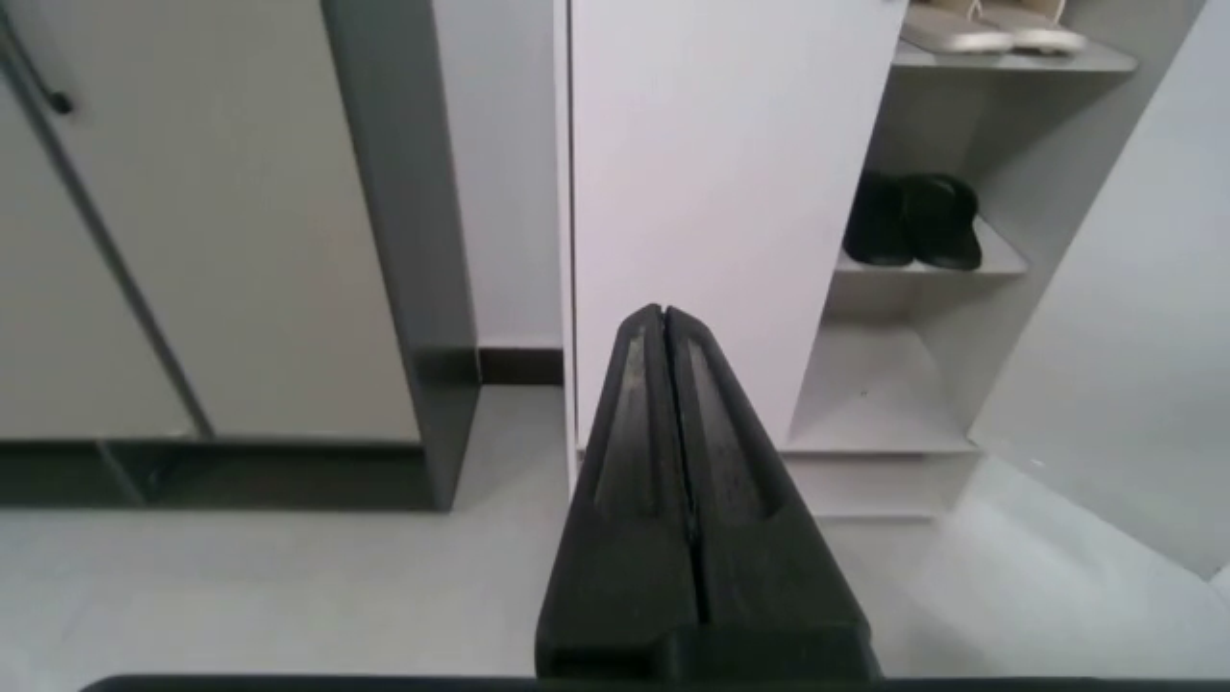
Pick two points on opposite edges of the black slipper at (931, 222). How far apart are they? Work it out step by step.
Real span: about 7.1 cm
Endpoints: (903, 224), (971, 221)
Apparent span = sqrt((971 - 903)^2 + (224 - 221)^2) = 68 px
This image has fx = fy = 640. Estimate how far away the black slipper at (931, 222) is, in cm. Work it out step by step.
Distance = focal length * real span / apparent span = 640 * 7.1 / 68 = 66.8 cm
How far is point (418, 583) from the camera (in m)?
0.74
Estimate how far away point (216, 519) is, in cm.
79.5
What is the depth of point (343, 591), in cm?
73.6
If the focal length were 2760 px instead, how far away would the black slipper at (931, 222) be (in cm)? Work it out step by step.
Distance = focal length * real span / apparent span = 2760 * 7.1 / 68 = 288.2 cm
